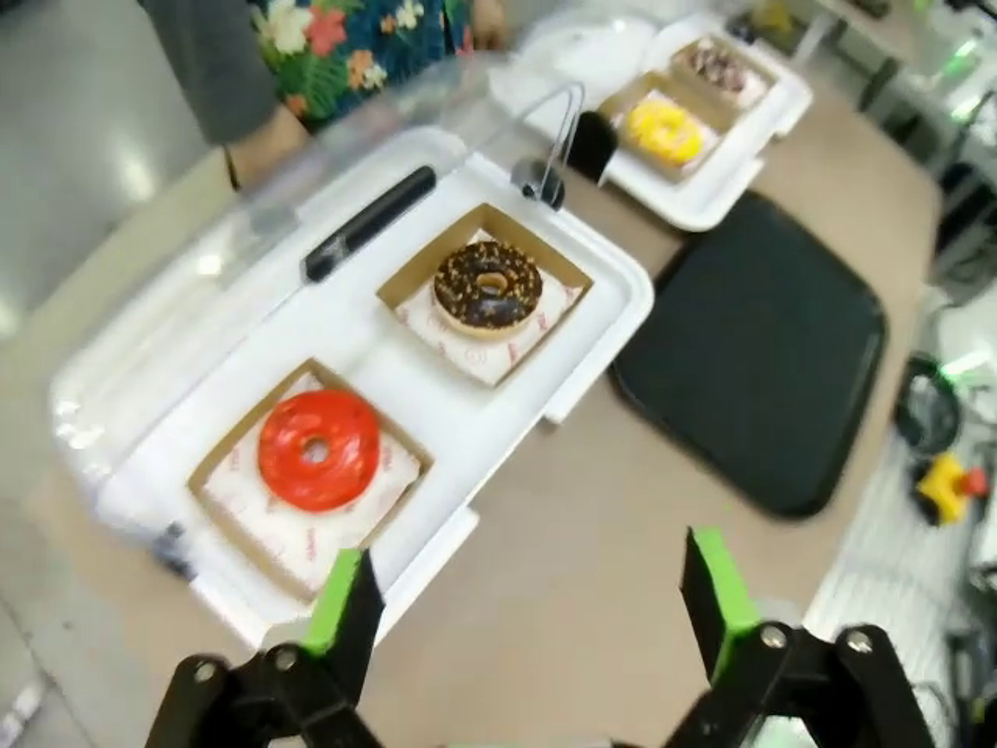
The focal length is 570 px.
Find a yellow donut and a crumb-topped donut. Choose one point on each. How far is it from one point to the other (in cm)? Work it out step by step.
Yellow donut: at (662, 128), depth ~ 58.9 cm
Crumb-topped donut: at (489, 284), depth ~ 48.1 cm
Difference across the image ~ 28.7 cm
Depth difference = 58.9 - 48.1 = 10.8 cm
Straight-line distance = sqrt(difference across the image**2 + depth difference**2) = sqrt(28.7**2 + 10.8**2) = 30.7 cm
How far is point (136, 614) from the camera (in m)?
0.35
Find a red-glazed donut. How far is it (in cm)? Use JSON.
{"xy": [320, 437], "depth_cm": 39.8}
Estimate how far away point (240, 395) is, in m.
0.43
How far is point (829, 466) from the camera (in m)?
0.49
